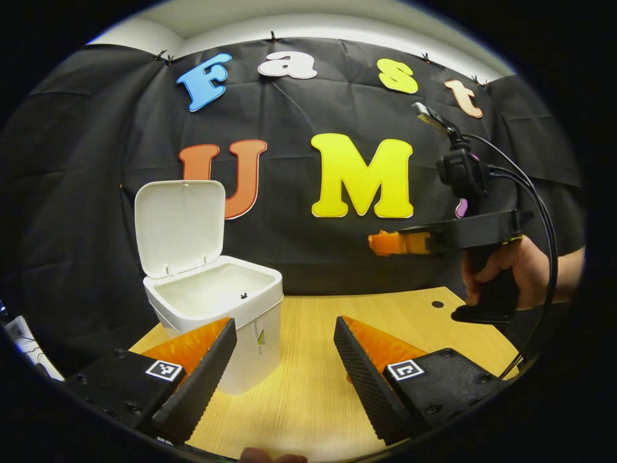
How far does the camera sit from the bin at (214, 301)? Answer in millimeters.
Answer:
Roughly 396 millimeters.
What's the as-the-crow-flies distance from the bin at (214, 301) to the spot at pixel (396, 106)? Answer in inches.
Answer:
My estimate is 36.3 inches.
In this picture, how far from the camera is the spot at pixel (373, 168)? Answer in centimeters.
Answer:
Estimated at 60.9 centimeters.
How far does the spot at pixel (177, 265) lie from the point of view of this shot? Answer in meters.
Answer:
Roughly 0.319 meters from the viewpoint.
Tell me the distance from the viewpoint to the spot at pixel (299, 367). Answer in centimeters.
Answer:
About 39.4 centimeters from the camera.
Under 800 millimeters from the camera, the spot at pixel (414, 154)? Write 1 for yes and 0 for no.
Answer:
1
